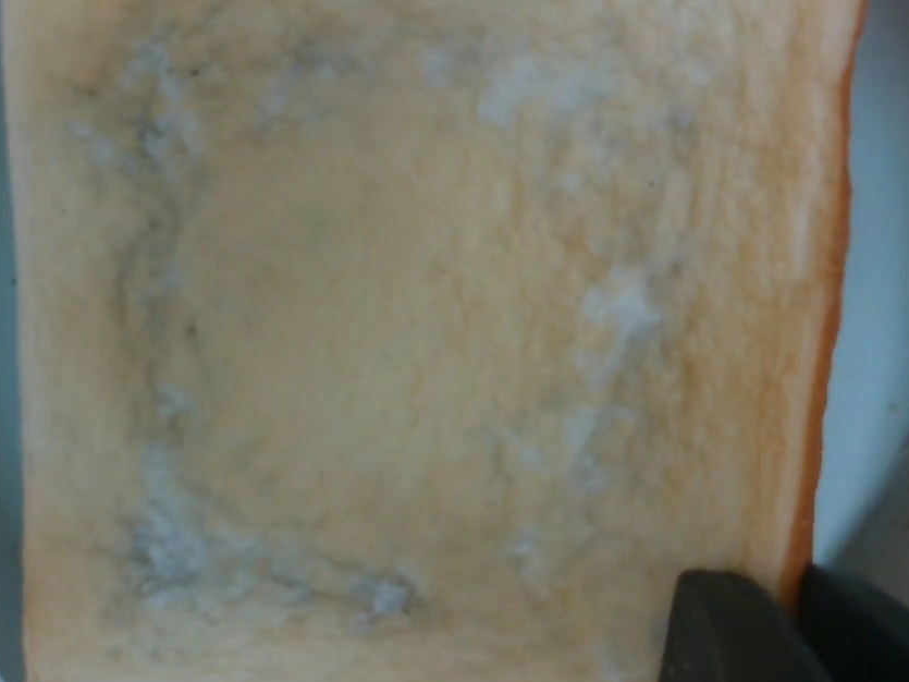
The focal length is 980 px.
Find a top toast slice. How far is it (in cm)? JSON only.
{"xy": [420, 358], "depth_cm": 12.5}
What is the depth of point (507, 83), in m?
0.12
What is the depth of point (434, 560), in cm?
12.4
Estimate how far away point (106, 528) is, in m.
0.14
